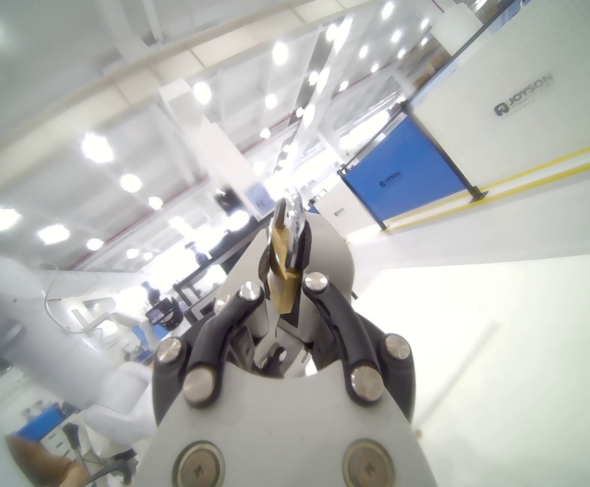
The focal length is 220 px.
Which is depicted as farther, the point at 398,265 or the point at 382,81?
the point at 382,81

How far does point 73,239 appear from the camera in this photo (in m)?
4.093

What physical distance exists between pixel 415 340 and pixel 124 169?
4.611 metres

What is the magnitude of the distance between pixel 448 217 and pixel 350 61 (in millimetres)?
4723

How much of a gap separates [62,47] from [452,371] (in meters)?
3.757

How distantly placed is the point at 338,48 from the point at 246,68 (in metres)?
2.054

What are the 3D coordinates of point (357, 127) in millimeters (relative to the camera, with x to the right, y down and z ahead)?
(1865, -2988, 6289)

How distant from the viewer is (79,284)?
183.30 inches

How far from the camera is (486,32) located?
50.32 inches

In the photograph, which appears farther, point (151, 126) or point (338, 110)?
point (338, 110)

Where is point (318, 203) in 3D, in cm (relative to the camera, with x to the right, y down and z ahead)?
(49.2, -53.3, 412.7)

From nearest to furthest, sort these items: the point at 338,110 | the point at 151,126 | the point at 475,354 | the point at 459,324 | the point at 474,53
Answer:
the point at 475,354
the point at 459,324
the point at 474,53
the point at 151,126
the point at 338,110

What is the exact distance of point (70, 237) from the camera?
3.987 meters

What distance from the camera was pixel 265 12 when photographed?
3.081m

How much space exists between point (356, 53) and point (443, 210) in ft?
14.983

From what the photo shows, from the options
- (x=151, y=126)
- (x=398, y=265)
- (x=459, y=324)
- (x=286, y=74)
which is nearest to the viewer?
(x=459, y=324)

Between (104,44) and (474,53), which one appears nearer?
(474,53)

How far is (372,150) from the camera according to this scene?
2596 millimetres

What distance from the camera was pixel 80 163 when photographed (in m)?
3.021

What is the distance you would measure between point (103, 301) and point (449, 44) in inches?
401.83

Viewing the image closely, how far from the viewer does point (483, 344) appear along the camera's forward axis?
0.309 metres

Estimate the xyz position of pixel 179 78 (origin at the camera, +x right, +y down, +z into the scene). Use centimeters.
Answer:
(-140.4, -191.3, 268.4)

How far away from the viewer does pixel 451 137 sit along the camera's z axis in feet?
6.219
